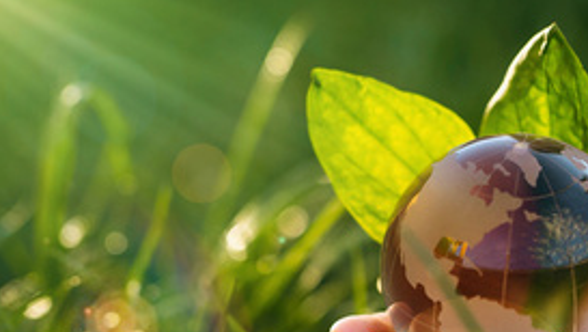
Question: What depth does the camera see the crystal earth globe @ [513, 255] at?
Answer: 41.3 centimetres

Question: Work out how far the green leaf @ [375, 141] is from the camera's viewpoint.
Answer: 47.2 centimetres

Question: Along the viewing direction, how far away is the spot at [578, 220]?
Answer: 41.5 centimetres

